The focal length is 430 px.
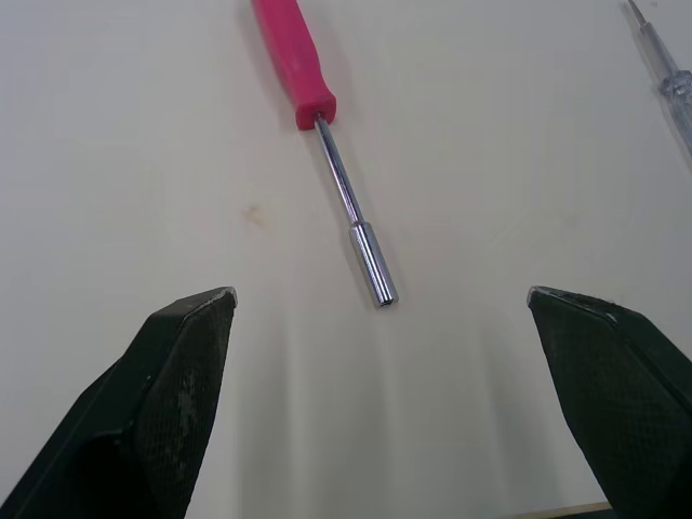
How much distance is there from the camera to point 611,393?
71mm

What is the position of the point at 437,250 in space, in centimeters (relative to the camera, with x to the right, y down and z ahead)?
(3.6, -0.4, 17.3)

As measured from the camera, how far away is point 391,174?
0.607ft

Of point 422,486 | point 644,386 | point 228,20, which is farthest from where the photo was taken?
point 228,20

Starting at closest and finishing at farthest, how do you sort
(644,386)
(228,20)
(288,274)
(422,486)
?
(644,386) < (422,486) < (288,274) < (228,20)

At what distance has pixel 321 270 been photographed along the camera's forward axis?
0.546ft

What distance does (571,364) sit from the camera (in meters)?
0.084

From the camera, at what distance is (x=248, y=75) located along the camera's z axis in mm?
198

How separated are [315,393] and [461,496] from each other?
0.195ft

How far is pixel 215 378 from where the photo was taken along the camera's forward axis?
0.086 metres

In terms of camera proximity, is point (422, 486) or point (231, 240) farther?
point (231, 240)

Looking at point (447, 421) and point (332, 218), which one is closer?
point (447, 421)

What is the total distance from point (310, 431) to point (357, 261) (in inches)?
2.56

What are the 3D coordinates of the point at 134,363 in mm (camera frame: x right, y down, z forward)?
(-32, 15, 64)

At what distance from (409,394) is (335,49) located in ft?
0.541

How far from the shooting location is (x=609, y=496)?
0.239 ft

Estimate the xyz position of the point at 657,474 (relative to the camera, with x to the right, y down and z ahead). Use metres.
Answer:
(0.045, 0.031, 0.061)

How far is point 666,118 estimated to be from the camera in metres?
0.210

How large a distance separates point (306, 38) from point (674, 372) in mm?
183

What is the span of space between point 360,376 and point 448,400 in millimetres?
32

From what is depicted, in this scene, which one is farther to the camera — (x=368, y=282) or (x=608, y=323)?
(x=368, y=282)

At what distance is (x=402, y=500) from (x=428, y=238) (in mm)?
96

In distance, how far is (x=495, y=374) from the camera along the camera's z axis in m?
0.156
